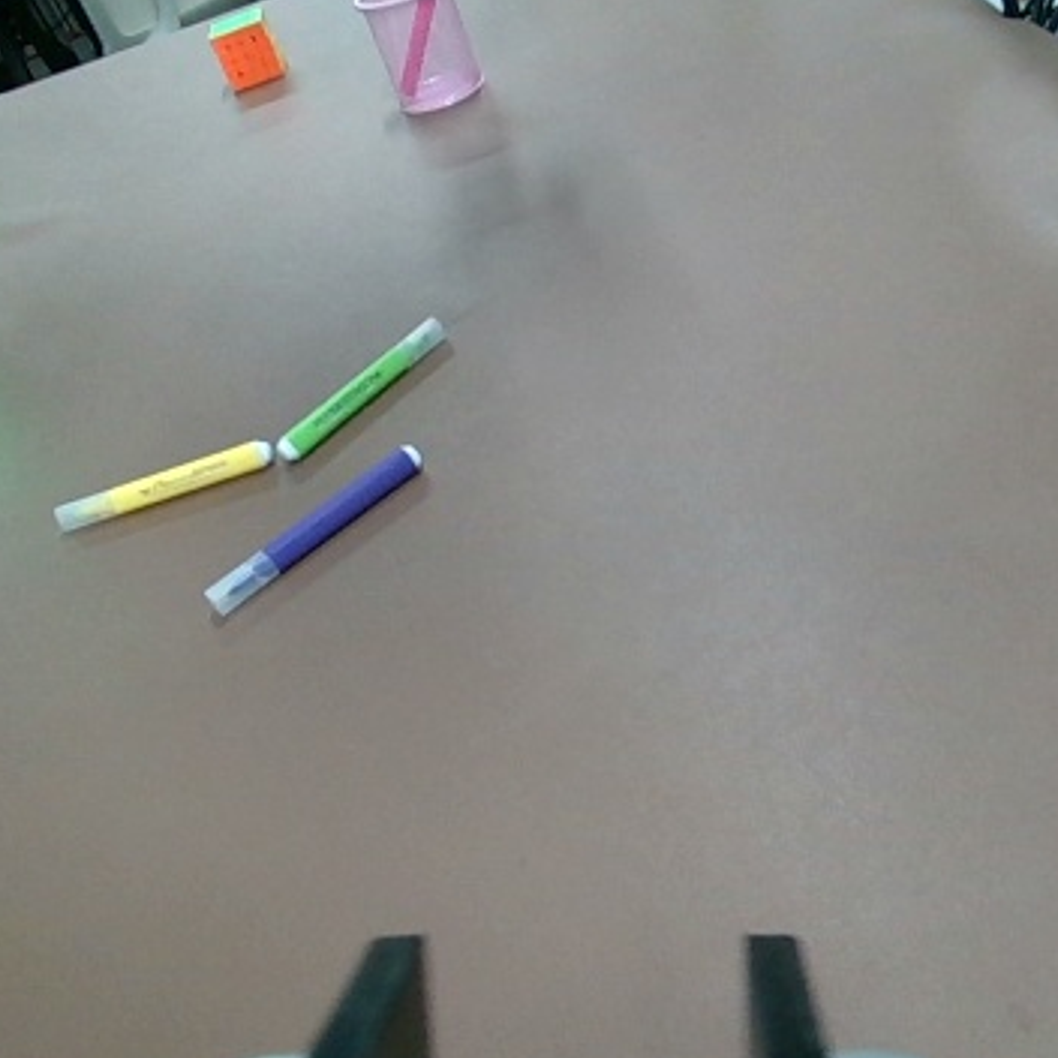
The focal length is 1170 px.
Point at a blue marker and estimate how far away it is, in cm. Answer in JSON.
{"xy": [323, 524], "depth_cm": 60.1}
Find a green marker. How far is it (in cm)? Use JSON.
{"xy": [401, 359], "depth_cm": 71.0}
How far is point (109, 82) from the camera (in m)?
1.461
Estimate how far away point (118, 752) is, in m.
0.524
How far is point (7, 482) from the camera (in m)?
0.743
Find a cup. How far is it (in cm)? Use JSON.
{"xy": [407, 7], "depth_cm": 101.3}
